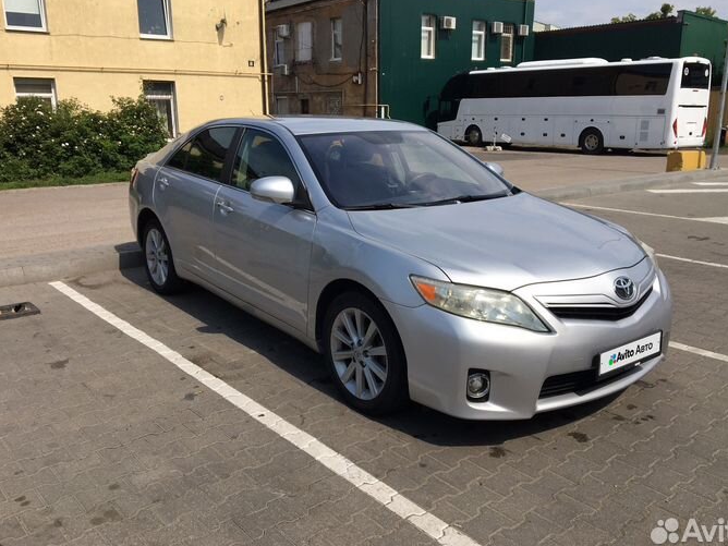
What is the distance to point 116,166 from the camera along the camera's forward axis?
15040 mm

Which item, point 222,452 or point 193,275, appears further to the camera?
point 193,275

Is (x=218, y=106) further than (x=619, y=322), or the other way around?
(x=218, y=106)

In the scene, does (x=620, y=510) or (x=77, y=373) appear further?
(x=77, y=373)

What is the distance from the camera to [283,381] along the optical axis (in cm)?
424

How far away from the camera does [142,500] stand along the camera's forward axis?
3.02 m

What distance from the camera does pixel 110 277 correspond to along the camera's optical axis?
6.82m

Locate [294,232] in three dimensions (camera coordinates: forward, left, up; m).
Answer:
(4.14, 0.43, 0.25)

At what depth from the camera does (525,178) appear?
16.0 m

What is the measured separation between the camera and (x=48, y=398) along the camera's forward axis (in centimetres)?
405

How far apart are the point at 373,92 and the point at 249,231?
25.1 meters

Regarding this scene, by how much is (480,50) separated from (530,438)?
30.5 meters

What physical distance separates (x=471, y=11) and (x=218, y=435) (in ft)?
98.9

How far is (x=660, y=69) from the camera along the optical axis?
72.5 feet

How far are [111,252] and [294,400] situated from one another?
3.99m

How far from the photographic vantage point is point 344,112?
30490mm

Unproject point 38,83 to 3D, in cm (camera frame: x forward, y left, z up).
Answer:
(1669, 813, 474)

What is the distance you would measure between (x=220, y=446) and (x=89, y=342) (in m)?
2.00

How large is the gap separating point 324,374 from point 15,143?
12462 millimetres

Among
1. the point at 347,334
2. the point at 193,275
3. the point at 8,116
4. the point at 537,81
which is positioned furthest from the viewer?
the point at 537,81

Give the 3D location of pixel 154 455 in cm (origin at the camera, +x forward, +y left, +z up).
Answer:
(340, 106, -92)

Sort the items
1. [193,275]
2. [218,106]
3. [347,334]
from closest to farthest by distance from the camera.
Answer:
[347,334], [193,275], [218,106]

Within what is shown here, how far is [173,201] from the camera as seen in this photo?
219 inches
